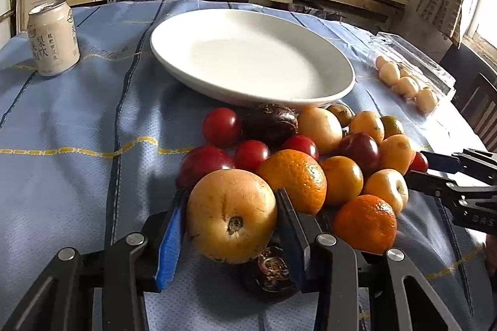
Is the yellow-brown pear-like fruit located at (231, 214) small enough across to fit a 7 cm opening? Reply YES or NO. YES
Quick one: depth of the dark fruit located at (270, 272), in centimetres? The camera is 10.9 cm from the dark fruit located at (270, 272).
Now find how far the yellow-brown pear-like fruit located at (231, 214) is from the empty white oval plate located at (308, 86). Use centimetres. I'd say 22.0 cm.
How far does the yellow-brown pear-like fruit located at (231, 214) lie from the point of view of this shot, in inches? 3.8 in, roughly.
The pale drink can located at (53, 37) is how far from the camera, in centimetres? 20.3 cm.
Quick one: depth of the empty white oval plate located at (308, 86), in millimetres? The empty white oval plate located at (308, 86) sits about 274 mm away.
